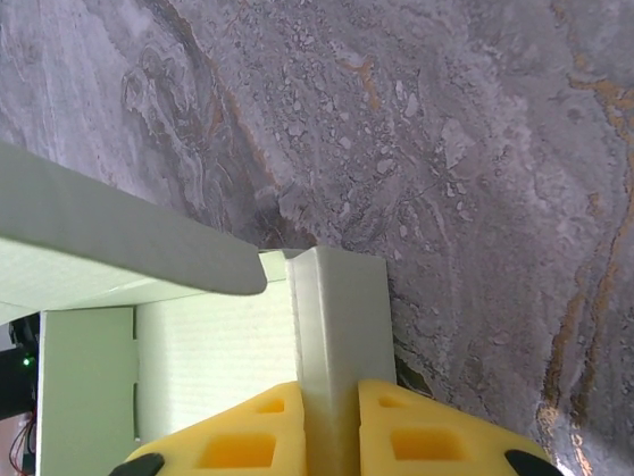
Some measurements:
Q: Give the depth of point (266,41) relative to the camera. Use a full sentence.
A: The range from the camera to point (266,41) is 0.150 m.
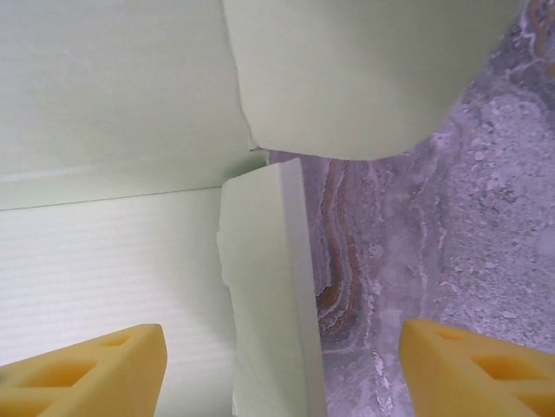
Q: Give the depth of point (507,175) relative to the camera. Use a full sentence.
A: The range from the camera to point (507,175) is 0.139 m.
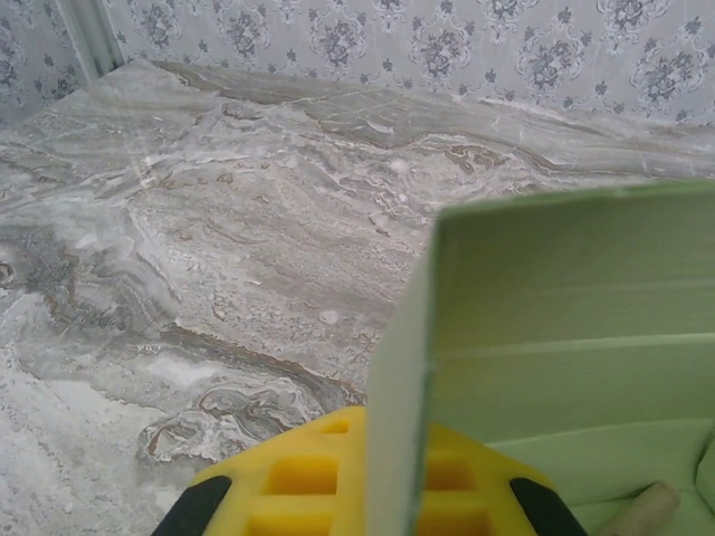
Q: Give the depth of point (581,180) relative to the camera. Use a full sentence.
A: The range from the camera to point (581,180) is 0.357 m.
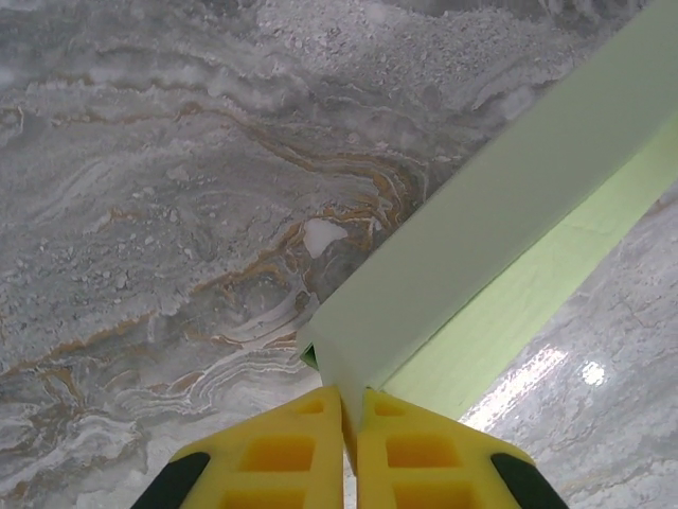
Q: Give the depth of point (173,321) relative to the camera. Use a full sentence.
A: The range from the camera to point (173,321) is 0.195 m.
